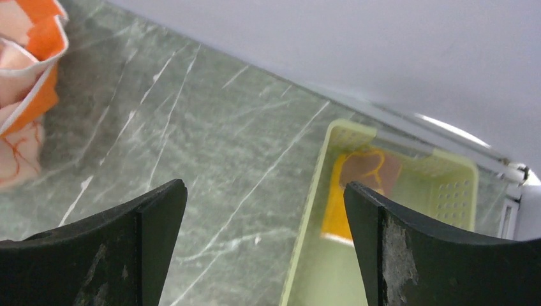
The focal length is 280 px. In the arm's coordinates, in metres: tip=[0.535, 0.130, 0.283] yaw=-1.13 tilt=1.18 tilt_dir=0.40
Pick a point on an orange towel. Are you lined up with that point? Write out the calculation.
Orange towel: at (370, 167)
Where the gripper would land if lowered vertically: (255, 220)
Offset right in the picture ≈ 0.149 m
Offset up in the picture ≈ 0.065 m
Picture right, in the arm's axes = (cos(yaw), sin(yaw)) = (cos(-1.13), sin(-1.13)) = (0.427, -0.904)
Picture up, in the arm's axes = (-sin(yaw), cos(yaw)) = (0.904, 0.427)
Move = offset right · picture right + offset up · picture up = 0.149 · (0.427, -0.904) + 0.065 · (0.904, 0.427) = (0.122, -0.107) m
Goal = tip + move = (0.535, 0.130) + (0.122, -0.107) = (0.657, 0.023) m
Length of the move = √(0.122² + (-0.107)²) = 0.162 m
Lined up (within 0.02 m)? 0.162 ≥ 0.02, so no
